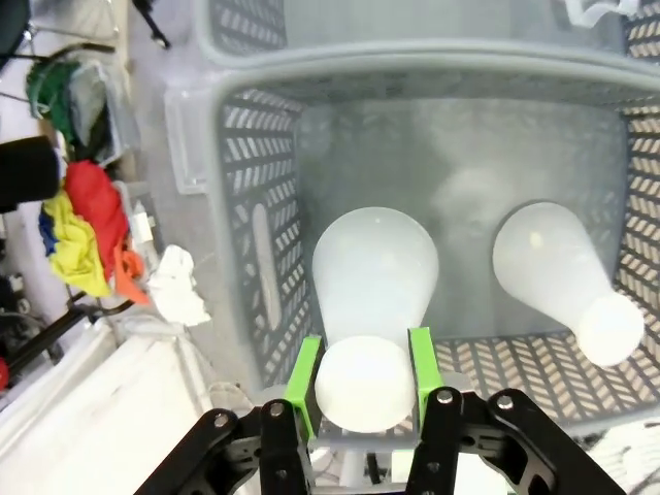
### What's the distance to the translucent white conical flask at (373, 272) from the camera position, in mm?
About 184 mm.

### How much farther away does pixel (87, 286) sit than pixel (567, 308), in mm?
It's 959 mm farther away.

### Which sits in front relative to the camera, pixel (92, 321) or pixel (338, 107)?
Pixel (338, 107) is nearer.

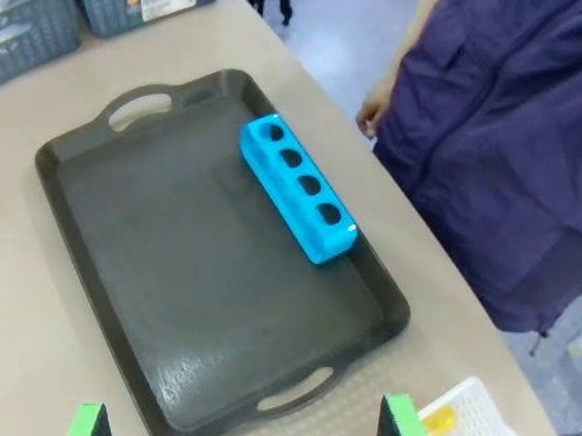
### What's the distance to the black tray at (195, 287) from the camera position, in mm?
About 511 mm.

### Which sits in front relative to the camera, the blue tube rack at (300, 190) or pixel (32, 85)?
The blue tube rack at (300, 190) is nearer.

